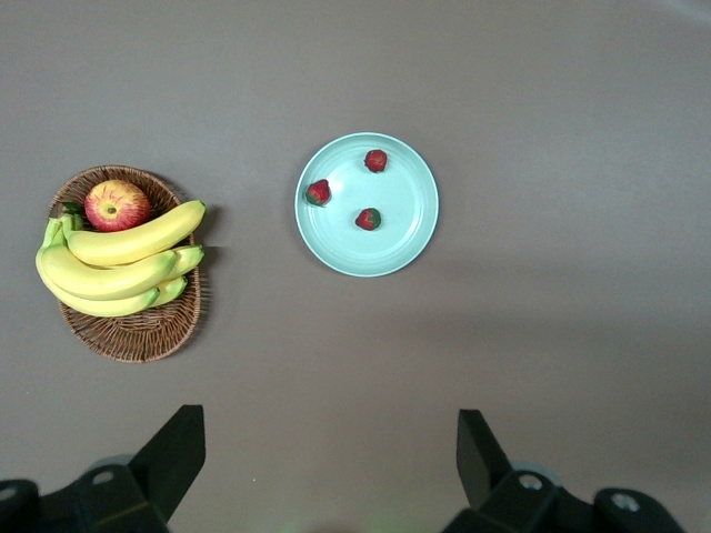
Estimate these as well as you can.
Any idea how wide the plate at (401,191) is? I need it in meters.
0.199 meters

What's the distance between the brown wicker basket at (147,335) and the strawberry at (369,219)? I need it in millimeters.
374 millimeters

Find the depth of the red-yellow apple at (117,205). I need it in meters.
0.551 meters

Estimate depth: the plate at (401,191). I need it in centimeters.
61.5 centimeters

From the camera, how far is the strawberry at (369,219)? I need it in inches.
23.3 inches

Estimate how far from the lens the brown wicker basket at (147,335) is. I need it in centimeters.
64.0 centimeters

